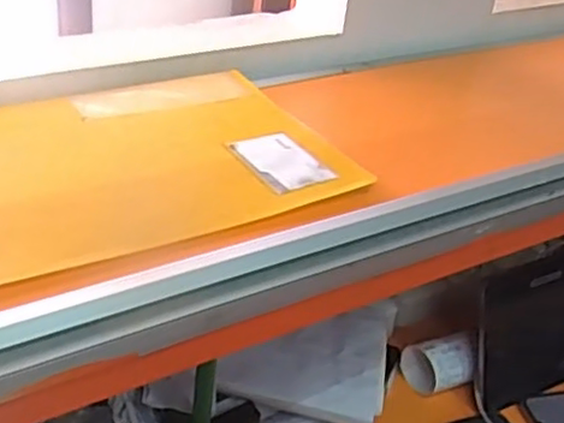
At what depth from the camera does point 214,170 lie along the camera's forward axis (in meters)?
0.618

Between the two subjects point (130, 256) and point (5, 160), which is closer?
point (130, 256)

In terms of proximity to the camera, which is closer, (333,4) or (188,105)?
(188,105)

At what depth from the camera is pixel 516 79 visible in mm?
863

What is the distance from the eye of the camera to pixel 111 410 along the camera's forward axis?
2.286 feet

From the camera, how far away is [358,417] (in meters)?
0.769

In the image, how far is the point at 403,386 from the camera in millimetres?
866

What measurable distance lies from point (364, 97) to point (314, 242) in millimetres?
342

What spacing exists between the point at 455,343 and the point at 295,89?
1.115ft

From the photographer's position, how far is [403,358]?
35.11 inches

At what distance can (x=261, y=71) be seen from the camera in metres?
0.798

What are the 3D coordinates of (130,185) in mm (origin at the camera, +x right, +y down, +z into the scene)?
(-117, -20, 580)

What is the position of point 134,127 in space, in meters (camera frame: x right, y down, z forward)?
(-0.129, -0.073, 0.657)

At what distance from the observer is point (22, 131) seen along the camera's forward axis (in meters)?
0.622

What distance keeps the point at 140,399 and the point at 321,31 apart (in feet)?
1.419

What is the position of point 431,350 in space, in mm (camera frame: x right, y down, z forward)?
(167, 156, 865)

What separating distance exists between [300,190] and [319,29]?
0.301 meters

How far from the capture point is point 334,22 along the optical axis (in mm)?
848

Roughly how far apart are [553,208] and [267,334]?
0.286m

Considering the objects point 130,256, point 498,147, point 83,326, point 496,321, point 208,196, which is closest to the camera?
point 83,326

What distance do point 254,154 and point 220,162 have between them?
34 millimetres

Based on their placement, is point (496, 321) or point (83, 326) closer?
point (83, 326)

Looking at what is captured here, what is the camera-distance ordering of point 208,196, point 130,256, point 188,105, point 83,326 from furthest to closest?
point 188,105
point 208,196
point 130,256
point 83,326
